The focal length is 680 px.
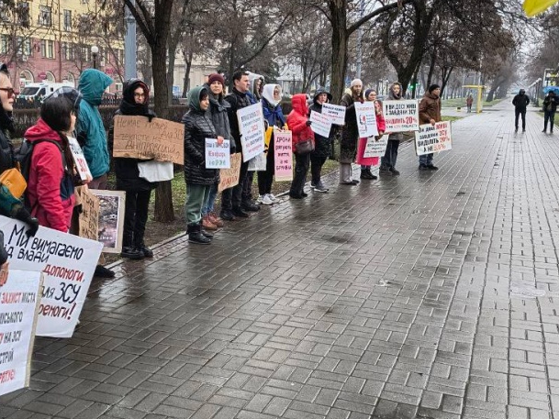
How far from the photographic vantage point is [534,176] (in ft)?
51.5

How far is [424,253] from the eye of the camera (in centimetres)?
824

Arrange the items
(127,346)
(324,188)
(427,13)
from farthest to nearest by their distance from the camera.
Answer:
(427,13) > (324,188) > (127,346)

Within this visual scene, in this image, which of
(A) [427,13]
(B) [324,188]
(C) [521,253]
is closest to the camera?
(C) [521,253]

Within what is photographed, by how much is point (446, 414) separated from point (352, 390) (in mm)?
608

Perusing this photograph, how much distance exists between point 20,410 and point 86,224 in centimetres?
229

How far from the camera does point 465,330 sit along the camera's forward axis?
565 centimetres

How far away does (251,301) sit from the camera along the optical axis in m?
6.20

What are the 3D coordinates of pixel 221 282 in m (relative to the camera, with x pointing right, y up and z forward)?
(-0.57, -0.73, 6.75)

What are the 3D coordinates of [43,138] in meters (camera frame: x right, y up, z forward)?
(-1.76, 0.53, 5.03)

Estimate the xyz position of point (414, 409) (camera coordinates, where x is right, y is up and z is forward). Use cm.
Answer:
(82, -122, 419)

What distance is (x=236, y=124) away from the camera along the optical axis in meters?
9.60

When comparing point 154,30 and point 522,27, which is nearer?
point 154,30

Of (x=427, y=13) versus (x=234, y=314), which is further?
(x=427, y=13)

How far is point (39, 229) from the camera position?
449 centimetres

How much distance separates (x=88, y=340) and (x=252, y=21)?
2327 cm

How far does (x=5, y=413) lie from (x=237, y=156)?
19.3 ft

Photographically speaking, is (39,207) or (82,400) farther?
(39,207)

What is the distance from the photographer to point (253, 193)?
12444mm

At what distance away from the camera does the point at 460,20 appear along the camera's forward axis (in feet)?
76.8

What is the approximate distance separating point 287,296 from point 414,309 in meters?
1.15

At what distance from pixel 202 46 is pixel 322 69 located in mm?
11220

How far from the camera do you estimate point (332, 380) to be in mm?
4581
